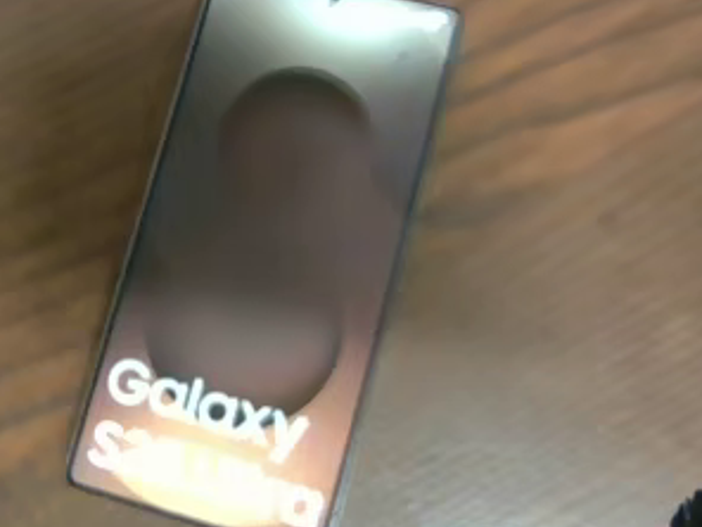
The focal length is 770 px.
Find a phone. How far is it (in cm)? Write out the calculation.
Location: (212, 440)
Opposite edges: (139, 220), (389, 284)
Apparent span = sqrt((389 - 139)**2 + (284 - 220)**2) = 258 px
Actual span ~ 7.6 cm
Distance = focal length * actual span / apparent span = 770 * 7.6 / 258 = 22.7 cm
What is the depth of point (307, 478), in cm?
21.3
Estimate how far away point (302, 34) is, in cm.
22.9
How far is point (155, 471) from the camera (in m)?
0.215
